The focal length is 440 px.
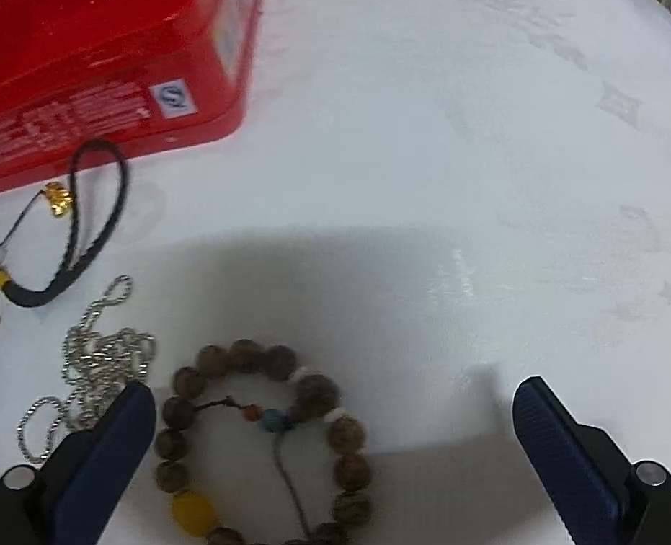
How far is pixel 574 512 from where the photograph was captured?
2.84 inches

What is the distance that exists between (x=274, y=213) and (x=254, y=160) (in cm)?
3.1

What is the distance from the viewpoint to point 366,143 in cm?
18.2

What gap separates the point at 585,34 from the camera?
0.20m

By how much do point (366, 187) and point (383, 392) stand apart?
0.08 metres

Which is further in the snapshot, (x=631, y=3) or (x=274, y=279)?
(x=631, y=3)

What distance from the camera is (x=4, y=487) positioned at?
0.06 meters

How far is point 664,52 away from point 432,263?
0.717 feet

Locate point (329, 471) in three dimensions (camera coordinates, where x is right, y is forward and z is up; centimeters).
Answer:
(-0.2, 12.8, -6.1)

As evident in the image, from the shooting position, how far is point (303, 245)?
16.4 centimetres

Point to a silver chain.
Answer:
[104,349]

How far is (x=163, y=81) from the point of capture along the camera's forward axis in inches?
6.30

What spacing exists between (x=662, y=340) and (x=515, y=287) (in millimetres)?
63

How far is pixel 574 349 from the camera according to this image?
0.439 feet

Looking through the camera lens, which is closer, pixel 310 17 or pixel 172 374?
pixel 172 374

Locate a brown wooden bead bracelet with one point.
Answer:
[192,511]

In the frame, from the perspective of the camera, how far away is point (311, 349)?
0.481 feet

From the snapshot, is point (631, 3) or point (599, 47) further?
point (631, 3)

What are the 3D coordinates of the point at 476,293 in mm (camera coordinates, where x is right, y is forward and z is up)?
(49, 147, -8)
